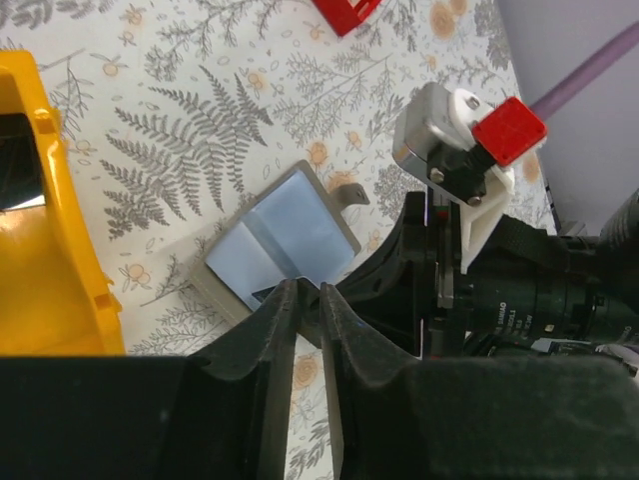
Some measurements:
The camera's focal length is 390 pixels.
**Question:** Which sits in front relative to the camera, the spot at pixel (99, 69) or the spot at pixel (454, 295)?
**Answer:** The spot at pixel (454, 295).

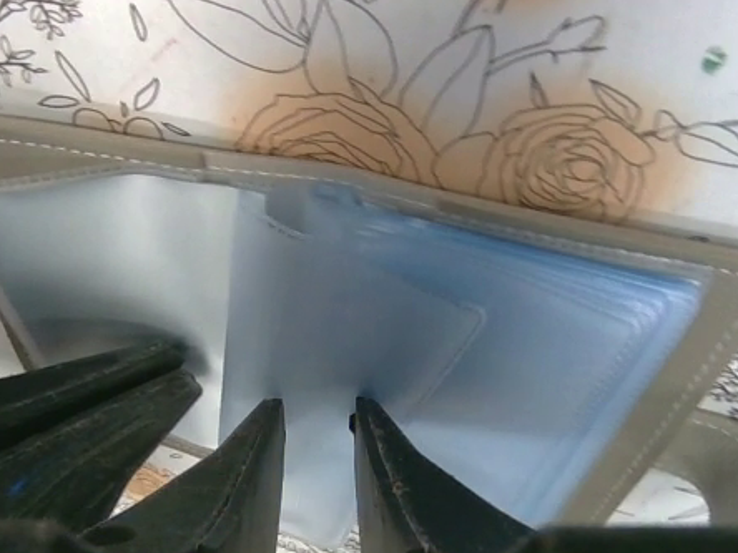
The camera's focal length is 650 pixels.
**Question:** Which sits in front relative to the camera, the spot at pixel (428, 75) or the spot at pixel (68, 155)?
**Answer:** The spot at pixel (428, 75).

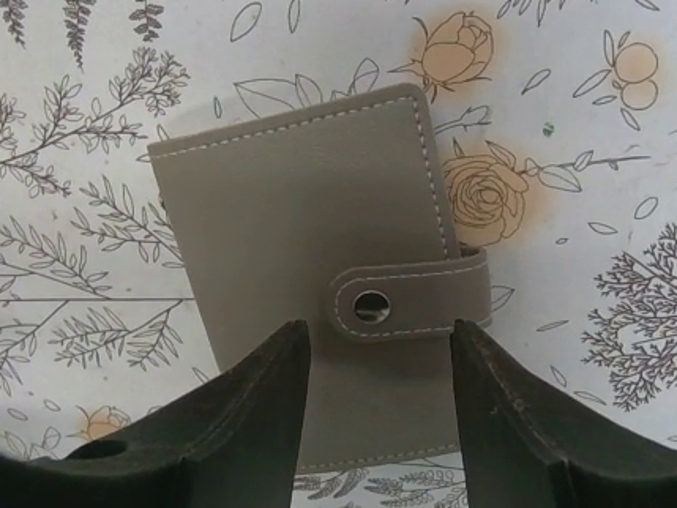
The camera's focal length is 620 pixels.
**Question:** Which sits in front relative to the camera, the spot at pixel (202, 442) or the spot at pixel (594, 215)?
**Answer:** The spot at pixel (202, 442).

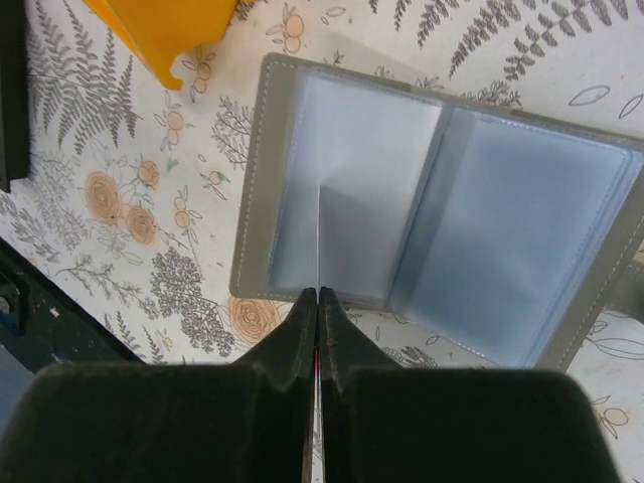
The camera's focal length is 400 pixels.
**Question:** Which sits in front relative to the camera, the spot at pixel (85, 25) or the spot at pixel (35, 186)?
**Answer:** The spot at pixel (85, 25).

